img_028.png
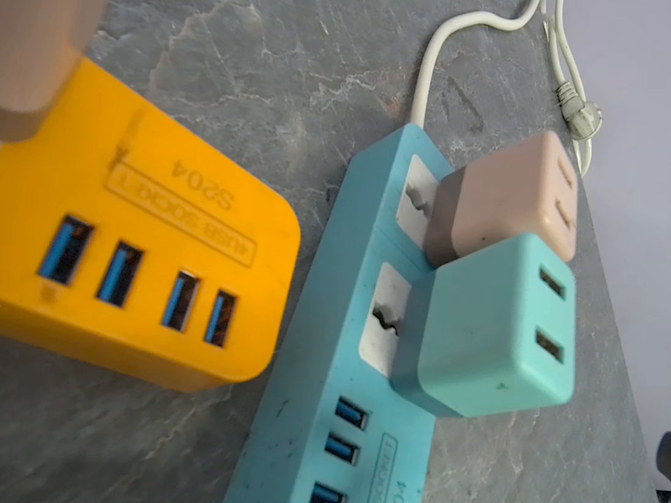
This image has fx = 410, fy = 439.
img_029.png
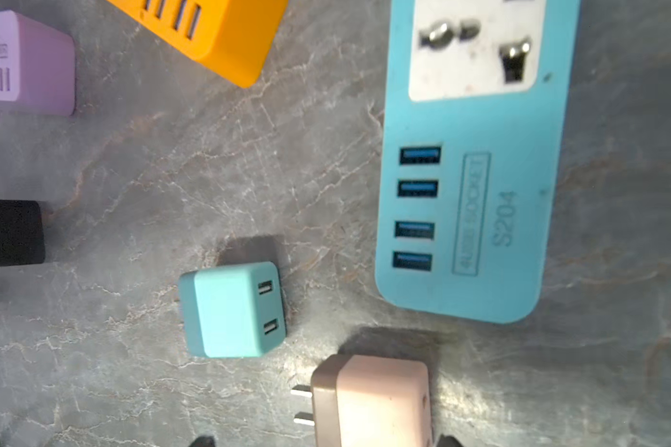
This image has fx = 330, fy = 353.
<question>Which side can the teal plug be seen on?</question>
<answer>Left.</answer>
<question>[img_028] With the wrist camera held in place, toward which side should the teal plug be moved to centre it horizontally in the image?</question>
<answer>Left.</answer>
